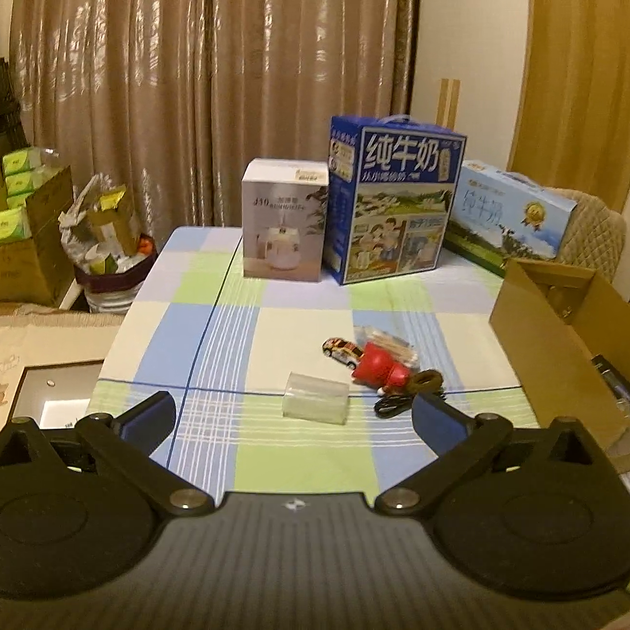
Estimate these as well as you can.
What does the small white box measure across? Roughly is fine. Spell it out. one hundred thirty-two millimetres
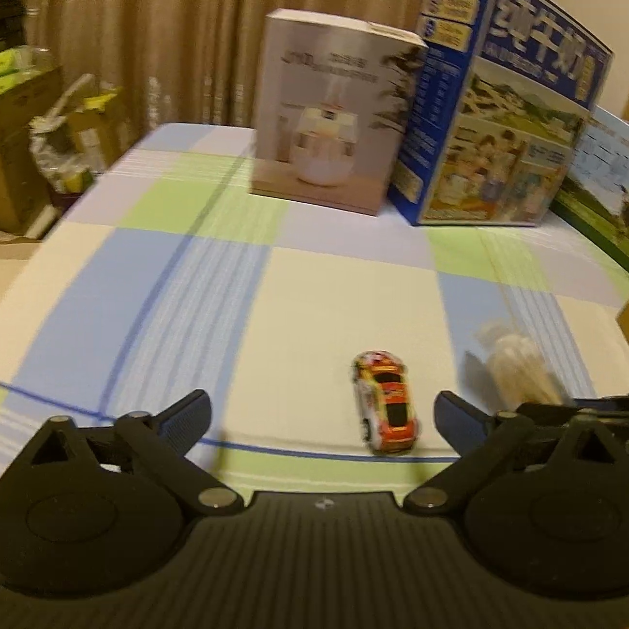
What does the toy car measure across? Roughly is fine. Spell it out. twenty-nine millimetres
